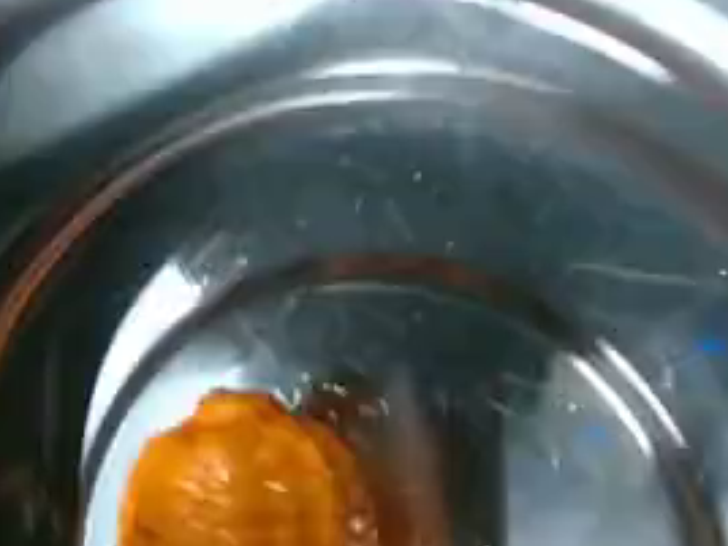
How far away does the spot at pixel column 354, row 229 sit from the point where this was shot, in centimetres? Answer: Around 19.6 centimetres.
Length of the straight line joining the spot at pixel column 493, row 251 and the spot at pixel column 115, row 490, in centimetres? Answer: Looks like 9.1 centimetres.
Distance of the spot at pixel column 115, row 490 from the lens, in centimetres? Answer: The spot at pixel column 115, row 490 sits about 21.4 centimetres away.
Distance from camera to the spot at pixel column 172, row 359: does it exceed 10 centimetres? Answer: yes
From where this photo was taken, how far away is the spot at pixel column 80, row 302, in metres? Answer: The depth is 0.208 metres.
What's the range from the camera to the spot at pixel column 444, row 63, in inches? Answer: That's 6.8 inches.
